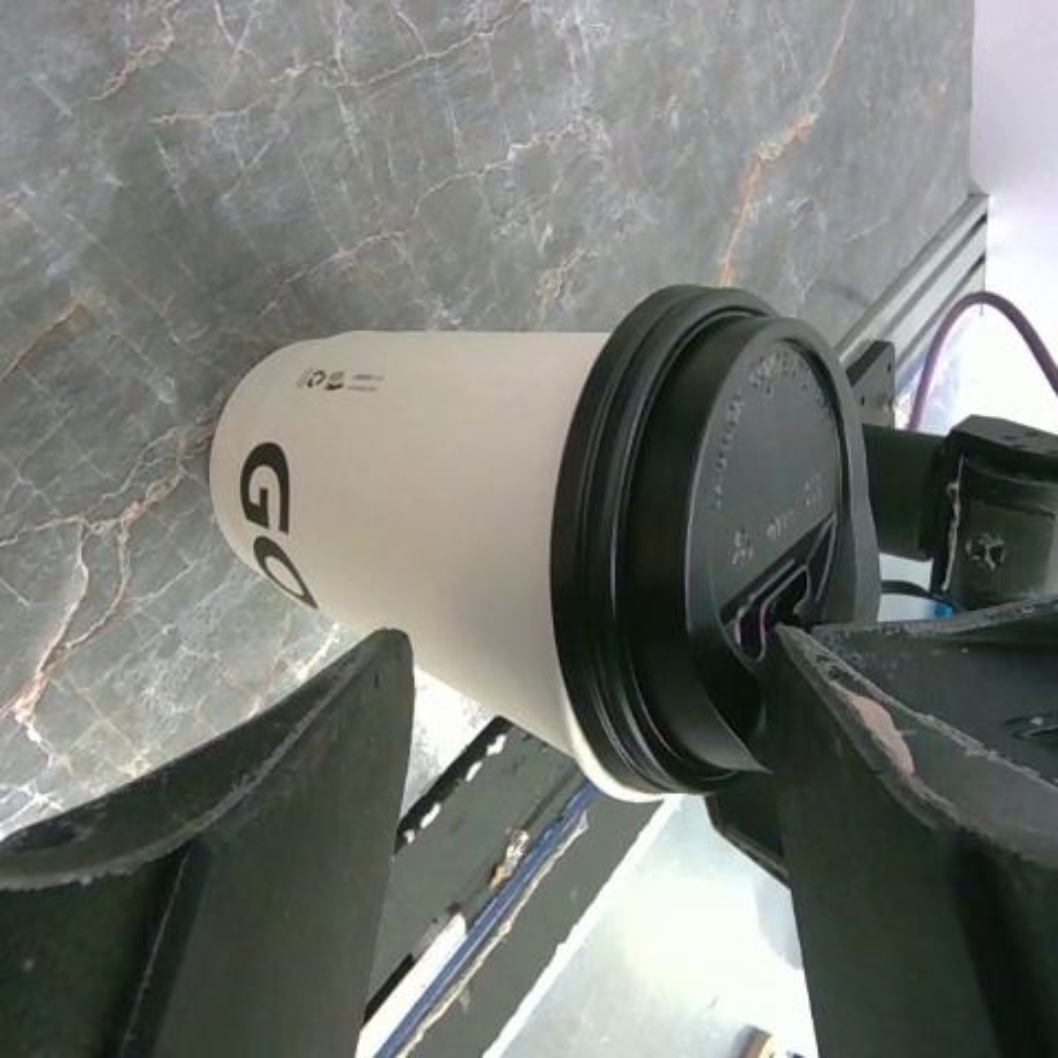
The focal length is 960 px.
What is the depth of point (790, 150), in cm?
40.8
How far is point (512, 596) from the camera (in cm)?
14.5
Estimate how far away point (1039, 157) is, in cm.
62.8
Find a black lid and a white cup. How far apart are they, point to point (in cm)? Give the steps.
Black lid: pixel (715, 534), depth: about 14.4 cm
White cup: pixel (415, 450), depth: about 16.3 cm
Offset across the image: about 5.1 cm
Depth offset = 16.3 - 14.4 = 1.9 cm
Straight-line distance = sqrt(offset across the image^2 + depth offset^2) = sqrt(5.1^2 + 1.9^2) = 5.4 cm
